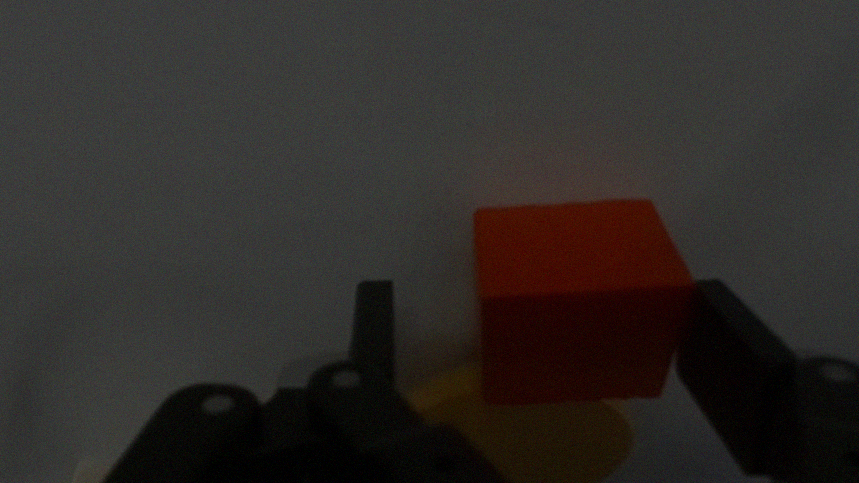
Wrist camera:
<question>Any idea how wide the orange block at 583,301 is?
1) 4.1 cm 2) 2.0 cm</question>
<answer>1)</answer>
